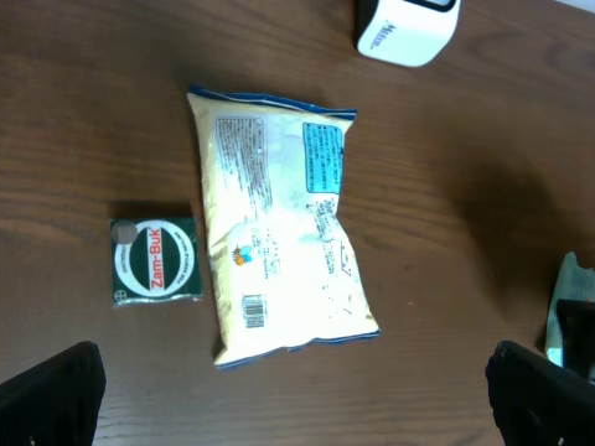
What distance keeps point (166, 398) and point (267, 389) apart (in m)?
0.08

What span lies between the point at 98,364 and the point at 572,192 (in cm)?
56.8

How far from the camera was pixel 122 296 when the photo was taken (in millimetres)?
280

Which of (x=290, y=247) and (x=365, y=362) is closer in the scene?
(x=290, y=247)

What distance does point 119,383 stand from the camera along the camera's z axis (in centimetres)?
29.2

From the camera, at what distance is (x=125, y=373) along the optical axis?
0.29 m

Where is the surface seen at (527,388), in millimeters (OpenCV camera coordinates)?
(47, 34, 82)

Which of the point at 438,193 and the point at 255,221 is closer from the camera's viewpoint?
the point at 255,221

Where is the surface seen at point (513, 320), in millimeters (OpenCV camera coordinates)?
(233, 105, 435)

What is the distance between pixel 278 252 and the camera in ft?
1.01

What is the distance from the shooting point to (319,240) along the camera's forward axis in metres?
0.30

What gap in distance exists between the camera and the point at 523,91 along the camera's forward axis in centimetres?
50.1

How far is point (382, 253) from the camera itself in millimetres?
390

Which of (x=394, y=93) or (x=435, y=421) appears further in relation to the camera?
(x=394, y=93)

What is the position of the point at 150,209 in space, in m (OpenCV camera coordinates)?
(-0.118, -0.010, 0.321)

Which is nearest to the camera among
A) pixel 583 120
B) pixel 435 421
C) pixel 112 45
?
pixel 112 45

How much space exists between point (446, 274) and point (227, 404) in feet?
0.81

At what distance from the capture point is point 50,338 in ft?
0.92

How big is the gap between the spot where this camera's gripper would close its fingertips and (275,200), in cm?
21.1

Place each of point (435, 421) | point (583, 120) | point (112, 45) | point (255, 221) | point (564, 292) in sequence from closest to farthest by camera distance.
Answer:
point (255, 221), point (112, 45), point (435, 421), point (564, 292), point (583, 120)

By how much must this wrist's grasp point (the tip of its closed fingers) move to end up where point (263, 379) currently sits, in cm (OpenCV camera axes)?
(-2.6, 9.5, 23.4)

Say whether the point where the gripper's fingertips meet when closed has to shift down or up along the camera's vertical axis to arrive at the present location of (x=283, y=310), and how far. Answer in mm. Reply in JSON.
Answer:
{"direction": "down", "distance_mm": 32}

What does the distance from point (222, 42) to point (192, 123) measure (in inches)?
3.36

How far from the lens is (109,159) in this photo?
12.44 inches

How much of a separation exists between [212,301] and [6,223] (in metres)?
0.16

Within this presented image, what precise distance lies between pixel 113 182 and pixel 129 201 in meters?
0.02

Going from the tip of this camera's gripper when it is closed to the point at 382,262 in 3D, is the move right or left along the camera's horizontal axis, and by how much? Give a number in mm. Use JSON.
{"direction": "right", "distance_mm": 83}
